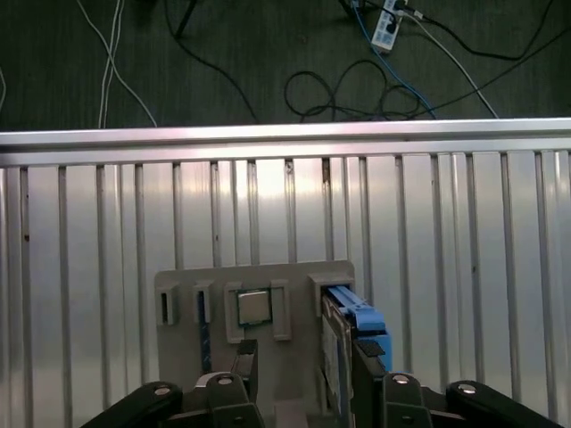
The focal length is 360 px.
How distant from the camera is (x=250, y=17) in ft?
4.030

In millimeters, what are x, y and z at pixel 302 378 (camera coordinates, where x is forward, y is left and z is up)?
(366, -20, -166)

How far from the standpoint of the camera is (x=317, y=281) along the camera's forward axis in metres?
0.339

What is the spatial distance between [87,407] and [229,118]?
1011mm

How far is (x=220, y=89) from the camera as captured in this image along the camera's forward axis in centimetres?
121.9

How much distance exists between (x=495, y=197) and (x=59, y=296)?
483 millimetres

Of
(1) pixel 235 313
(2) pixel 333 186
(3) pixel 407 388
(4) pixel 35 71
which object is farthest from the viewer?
(4) pixel 35 71

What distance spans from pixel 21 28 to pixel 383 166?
1437mm

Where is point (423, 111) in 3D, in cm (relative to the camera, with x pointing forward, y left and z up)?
(124.8, -49.6, 38.0)

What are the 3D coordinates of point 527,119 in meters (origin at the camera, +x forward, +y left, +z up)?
(0.390, -0.272, 0.109)

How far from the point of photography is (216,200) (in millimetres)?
383

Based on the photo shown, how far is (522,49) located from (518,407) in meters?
1.578

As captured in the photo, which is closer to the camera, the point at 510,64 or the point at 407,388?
the point at 407,388

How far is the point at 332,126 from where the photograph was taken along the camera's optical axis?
0.383m

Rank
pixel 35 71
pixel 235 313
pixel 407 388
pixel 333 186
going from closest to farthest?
pixel 407 388
pixel 235 313
pixel 333 186
pixel 35 71

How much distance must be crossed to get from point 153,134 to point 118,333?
0.699ft

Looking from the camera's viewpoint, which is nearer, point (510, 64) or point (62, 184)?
point (62, 184)

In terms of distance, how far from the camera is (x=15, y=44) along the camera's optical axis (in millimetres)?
1211

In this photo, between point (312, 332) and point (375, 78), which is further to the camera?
point (375, 78)

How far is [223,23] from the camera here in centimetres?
122.4

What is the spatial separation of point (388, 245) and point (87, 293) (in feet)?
1.061

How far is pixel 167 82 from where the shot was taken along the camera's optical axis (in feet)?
3.983

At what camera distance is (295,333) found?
1.200ft
